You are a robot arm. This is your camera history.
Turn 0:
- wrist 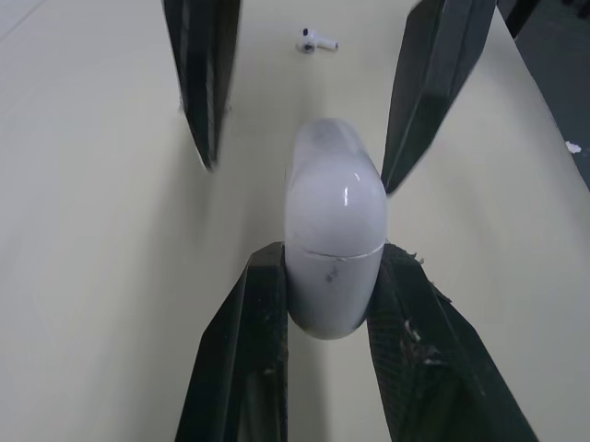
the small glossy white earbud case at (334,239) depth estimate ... 2.5 inches
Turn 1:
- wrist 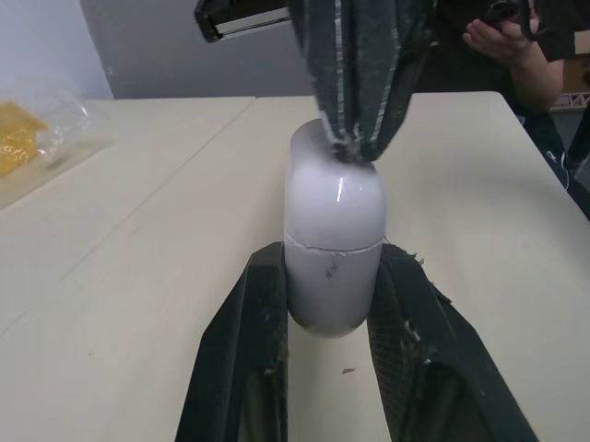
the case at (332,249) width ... 0.8 inches
